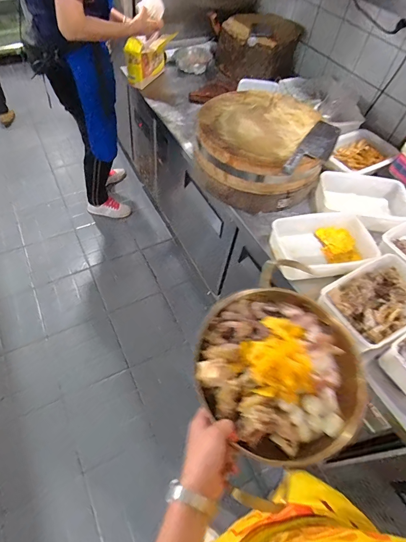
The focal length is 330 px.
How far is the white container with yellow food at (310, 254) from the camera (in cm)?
92.4
